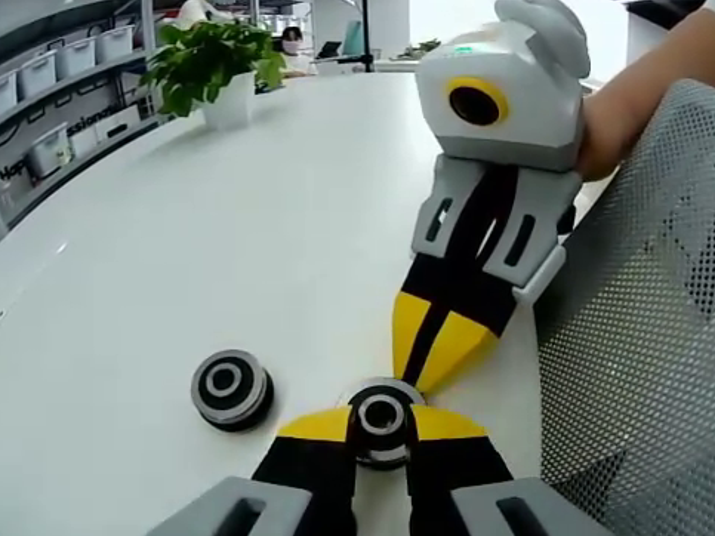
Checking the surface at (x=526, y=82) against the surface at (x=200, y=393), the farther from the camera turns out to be the surface at (x=200, y=393).
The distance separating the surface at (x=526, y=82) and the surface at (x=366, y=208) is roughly 8.1 inches.
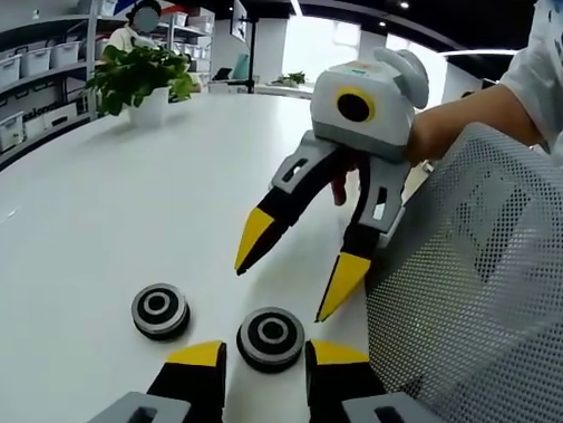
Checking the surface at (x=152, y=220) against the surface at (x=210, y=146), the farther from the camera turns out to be the surface at (x=210, y=146).
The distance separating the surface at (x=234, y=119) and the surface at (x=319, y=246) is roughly 24.1 inches.
